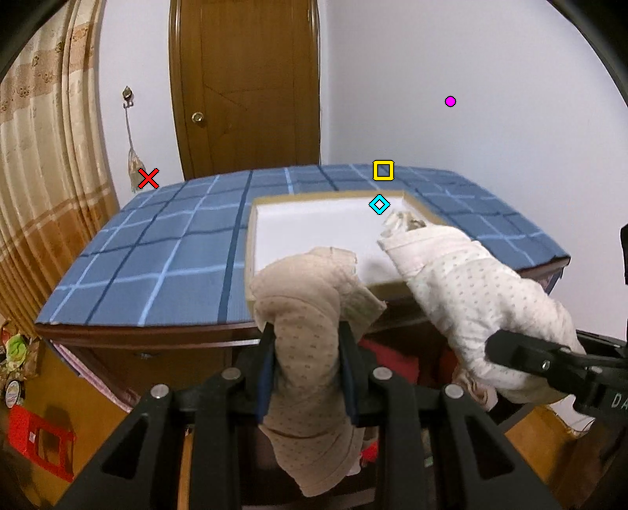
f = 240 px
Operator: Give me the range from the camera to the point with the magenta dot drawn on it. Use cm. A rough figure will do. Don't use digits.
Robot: sixty-two centimetres
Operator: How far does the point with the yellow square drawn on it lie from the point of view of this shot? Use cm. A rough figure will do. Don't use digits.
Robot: sixty-eight centimetres
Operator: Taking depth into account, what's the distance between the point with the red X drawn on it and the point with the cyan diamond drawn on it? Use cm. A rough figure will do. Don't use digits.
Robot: one hundred twenty-seven centimetres
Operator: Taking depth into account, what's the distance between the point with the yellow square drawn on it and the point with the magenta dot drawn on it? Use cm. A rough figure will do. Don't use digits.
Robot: forty-five centimetres
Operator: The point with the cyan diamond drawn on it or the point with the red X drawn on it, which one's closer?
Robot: the point with the cyan diamond drawn on it
